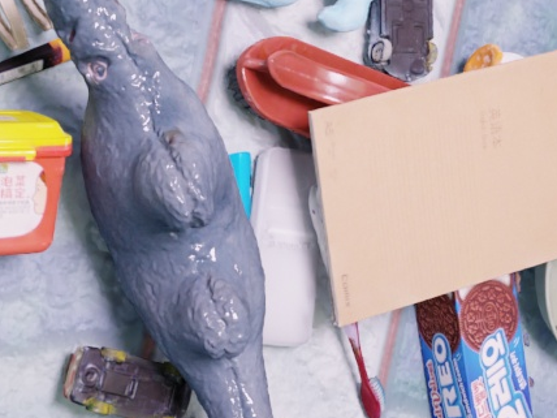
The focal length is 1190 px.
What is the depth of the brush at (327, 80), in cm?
80.9
